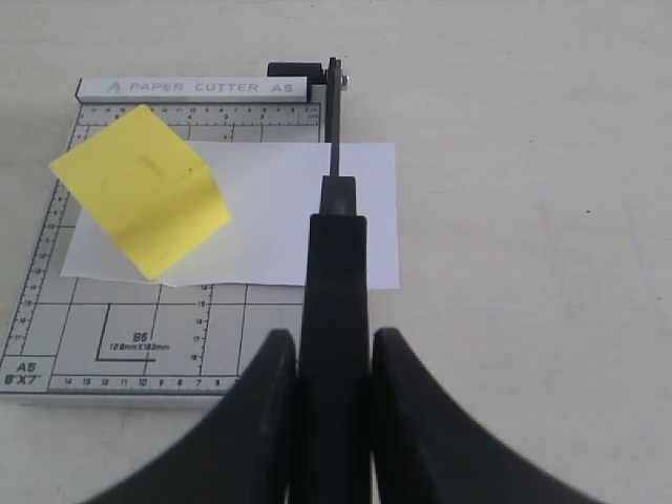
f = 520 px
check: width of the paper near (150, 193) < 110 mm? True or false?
True

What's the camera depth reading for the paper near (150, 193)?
It's about 262 mm away.

